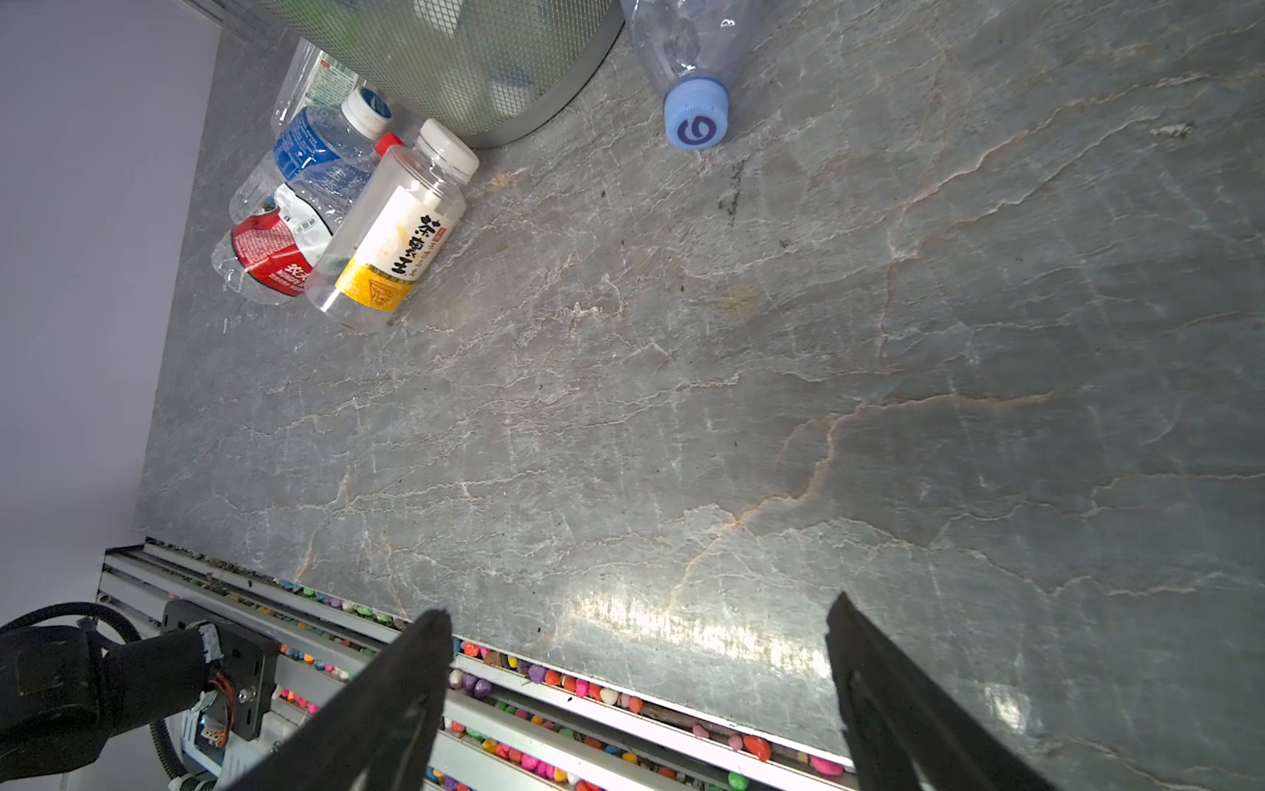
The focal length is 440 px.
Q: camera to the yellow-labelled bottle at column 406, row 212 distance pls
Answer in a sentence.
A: The camera is separated from the yellow-labelled bottle at column 406, row 212 by 30.1 cm.
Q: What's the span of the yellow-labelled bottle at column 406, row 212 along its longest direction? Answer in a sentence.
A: The longest visible dimension of the yellow-labelled bottle at column 406, row 212 is 15.2 cm.
